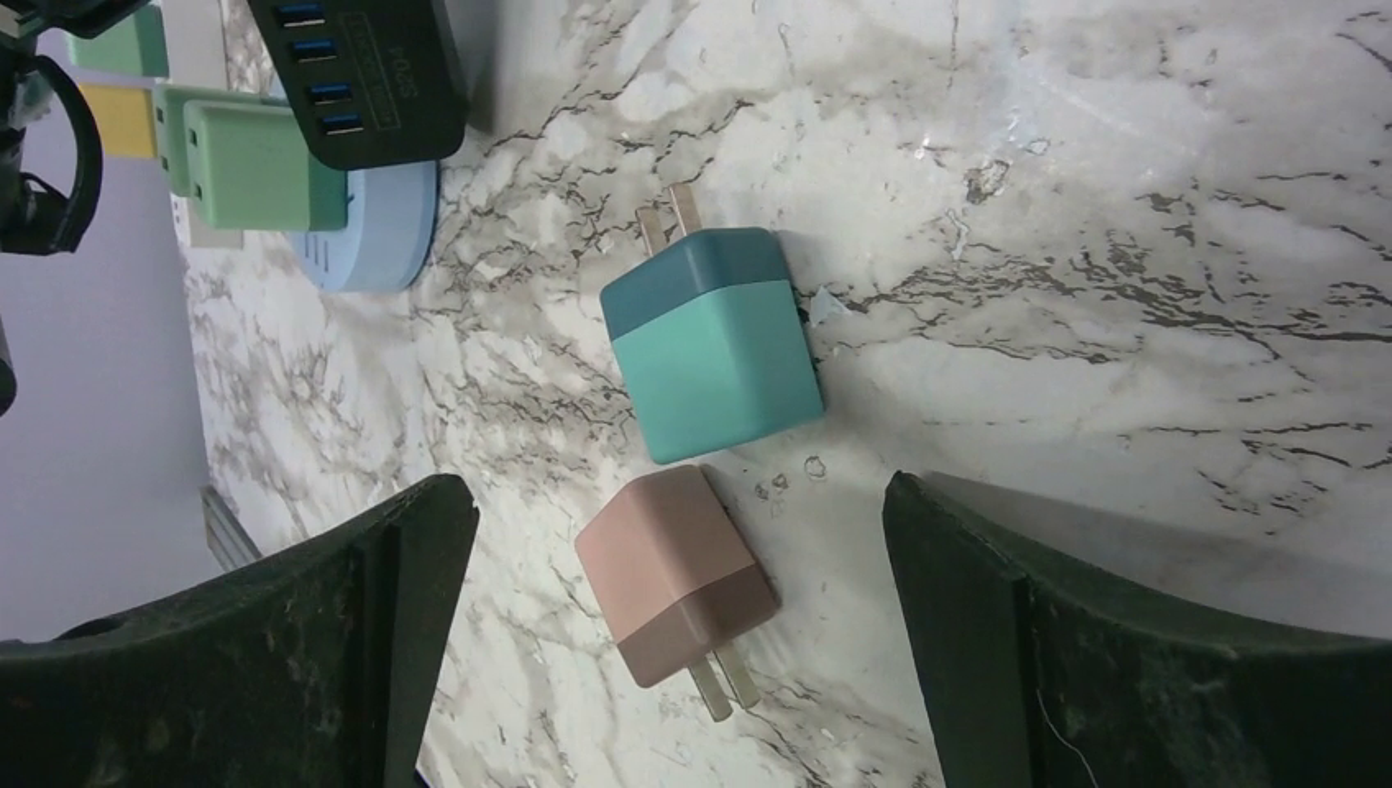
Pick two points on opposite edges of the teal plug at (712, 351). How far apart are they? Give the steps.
True size ≈ 4.4 cm
Edges: (681, 239), (737, 443)
Size in pixels = sqrt((737 - 681)^2 + (443 - 239)^2) = 212 px
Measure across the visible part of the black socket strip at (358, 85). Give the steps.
True size ≈ 5.1 cm
Edges: (283, 85), (462, 85)
Size in pixels = 462 - 283 = 179 px
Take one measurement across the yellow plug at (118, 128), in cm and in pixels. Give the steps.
True size ≈ 4.0 cm
Edges: (118, 87), (118, 155)
Size in pixels = 155 - 87 = 68 px
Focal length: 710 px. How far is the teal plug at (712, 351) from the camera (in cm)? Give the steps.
Distance = focal length * true size / size in pixels = 710 * 4.4 / 212 = 14.7 cm
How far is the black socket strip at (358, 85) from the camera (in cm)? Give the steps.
Distance = focal length * true size / size in pixels = 710 * 5.1 / 179 = 20.2 cm
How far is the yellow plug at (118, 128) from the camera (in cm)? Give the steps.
Distance = focal length * true size / size in pixels = 710 * 4.0 / 68 = 41.8 cm
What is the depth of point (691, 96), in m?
0.178
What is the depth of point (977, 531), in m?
0.106
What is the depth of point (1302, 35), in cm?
9.7
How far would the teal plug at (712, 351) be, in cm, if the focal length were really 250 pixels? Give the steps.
Distance = focal length * true size / size in pixels = 250 * 4.4 / 212 = 5.2 cm
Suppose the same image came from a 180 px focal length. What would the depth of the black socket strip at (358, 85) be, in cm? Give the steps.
Distance = focal length * true size / size in pixels = 180 * 5.1 / 179 = 5.1 cm
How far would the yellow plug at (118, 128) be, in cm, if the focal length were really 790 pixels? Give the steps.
Distance = focal length * true size / size in pixels = 790 * 4.0 / 68 = 46.5 cm
